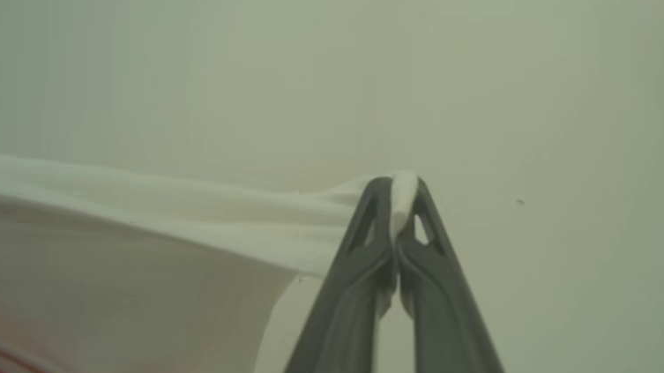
depth separation the surface at x=637, y=140 to the surface at x=150, y=71 - 7.8 centimetres
the surface at x=428, y=14 depth from viewpoint - 42.6 centimetres
depth reading for the surface at x=546, y=175 - 37.8 centimetres
estimated depth of the surface at x=613, y=79 - 37.7 centimetres
